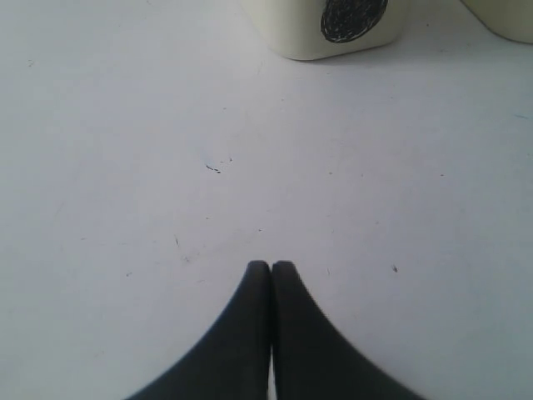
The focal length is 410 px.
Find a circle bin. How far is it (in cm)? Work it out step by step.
Location: (300, 33)
Endpoints: (259, 30), (400, 30)
Size in pixels = 400 - 259 = 141 px
Physical size ≈ 14.3 cm
Distance = focal length * physical size / size in pixels = 410 * 14.3 / 141 = 41.6 cm
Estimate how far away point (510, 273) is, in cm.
24.4
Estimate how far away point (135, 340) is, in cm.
21.4
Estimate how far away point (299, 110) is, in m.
0.362
